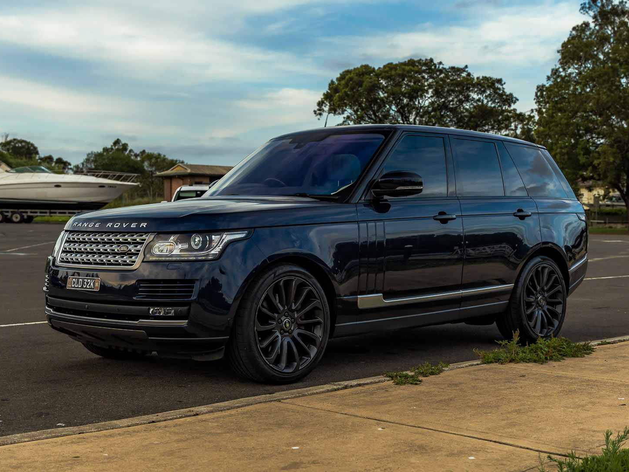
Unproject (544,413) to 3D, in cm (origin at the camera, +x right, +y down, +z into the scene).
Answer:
(133, 103, 439)

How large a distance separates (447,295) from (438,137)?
57.2 inches

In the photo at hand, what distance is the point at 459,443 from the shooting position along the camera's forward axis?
3.78 metres

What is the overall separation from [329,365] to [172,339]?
176 centimetres

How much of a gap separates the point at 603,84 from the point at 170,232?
1813 inches

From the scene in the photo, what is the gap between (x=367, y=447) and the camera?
374 cm

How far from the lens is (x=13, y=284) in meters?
13.4

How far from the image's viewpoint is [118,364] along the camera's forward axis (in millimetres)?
6442

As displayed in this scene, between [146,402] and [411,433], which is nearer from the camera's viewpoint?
[411,433]

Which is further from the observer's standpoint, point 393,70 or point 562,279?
point 393,70

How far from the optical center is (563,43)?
52370 mm

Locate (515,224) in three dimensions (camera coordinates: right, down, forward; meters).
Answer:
(1.91, -0.11, 7.21)

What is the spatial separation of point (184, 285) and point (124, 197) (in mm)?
54809

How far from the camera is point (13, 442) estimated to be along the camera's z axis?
3.93m

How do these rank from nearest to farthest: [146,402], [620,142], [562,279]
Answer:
[146,402], [562,279], [620,142]

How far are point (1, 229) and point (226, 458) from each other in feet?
135

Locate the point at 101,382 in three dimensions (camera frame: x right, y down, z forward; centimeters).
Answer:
(-161, 110, 571)

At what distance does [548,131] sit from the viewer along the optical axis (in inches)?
1988

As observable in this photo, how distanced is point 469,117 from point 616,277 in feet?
141

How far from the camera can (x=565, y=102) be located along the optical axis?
166 ft

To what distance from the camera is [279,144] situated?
7000 millimetres

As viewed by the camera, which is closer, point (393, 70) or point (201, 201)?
point (201, 201)

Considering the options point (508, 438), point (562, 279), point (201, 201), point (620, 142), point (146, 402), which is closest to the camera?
point (508, 438)
